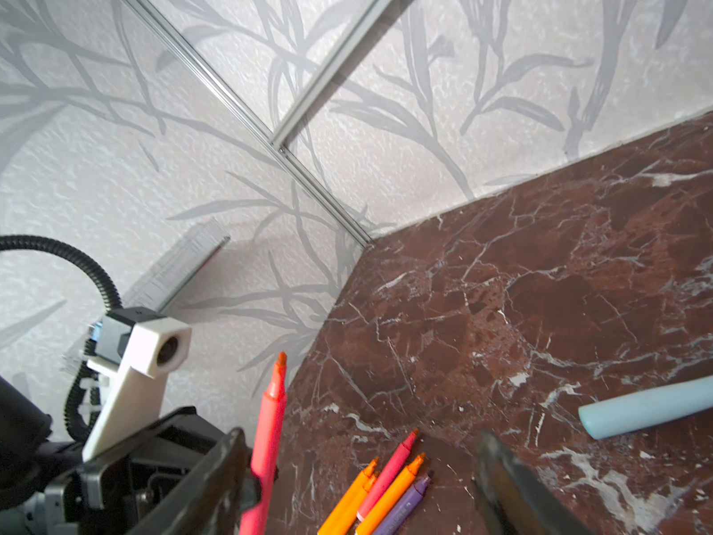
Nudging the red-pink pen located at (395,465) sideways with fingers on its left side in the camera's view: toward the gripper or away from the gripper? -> away from the gripper
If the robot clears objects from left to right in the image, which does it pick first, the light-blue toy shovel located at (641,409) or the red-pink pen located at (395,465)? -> the red-pink pen
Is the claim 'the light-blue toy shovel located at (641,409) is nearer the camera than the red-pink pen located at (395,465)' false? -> no
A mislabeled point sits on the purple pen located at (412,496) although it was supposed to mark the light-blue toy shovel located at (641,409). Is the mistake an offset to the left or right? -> left
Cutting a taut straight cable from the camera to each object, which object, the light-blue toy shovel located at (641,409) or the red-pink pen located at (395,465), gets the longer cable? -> the red-pink pen
